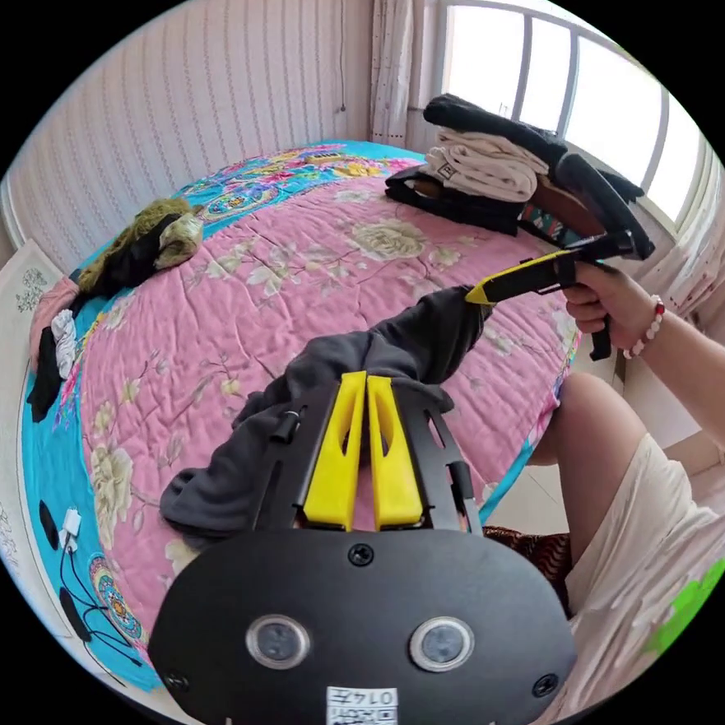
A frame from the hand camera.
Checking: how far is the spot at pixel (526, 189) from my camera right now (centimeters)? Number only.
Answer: 36.9
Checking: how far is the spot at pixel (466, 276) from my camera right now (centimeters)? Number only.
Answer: 38.3
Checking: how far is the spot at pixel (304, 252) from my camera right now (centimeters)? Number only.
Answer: 42.8
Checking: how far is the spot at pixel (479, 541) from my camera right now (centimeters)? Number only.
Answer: 4.4
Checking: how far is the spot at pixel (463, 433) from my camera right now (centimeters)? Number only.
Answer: 24.0
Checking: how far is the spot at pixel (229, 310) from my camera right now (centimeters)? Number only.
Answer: 33.8
